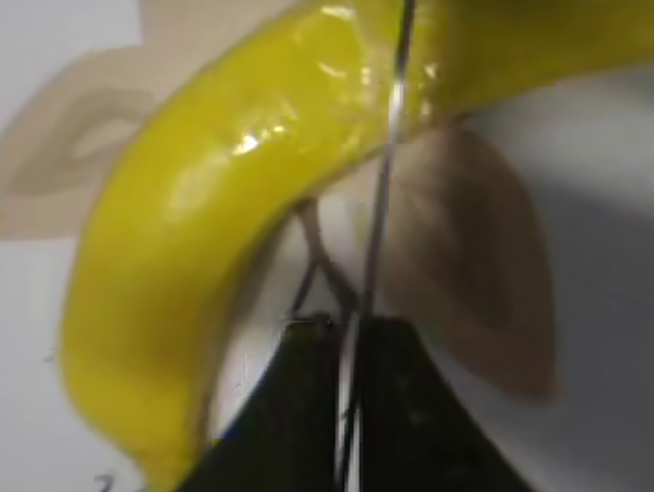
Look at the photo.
Between the spot at (645, 8) and the spot at (573, 319), the nearer to the camera turns out to be the spot at (645, 8).
The distance between the lens and the spot at (618, 129) is 18.4cm.
The distance between the lens and the spot at (185, 321) is 17.0cm.
Going straight from the spot at (129, 135) to the spot at (397, 93) covers 7.0cm.
Measured in 3D, the distance from the spot at (185, 321) to the spot at (573, 319) is 8.0cm.
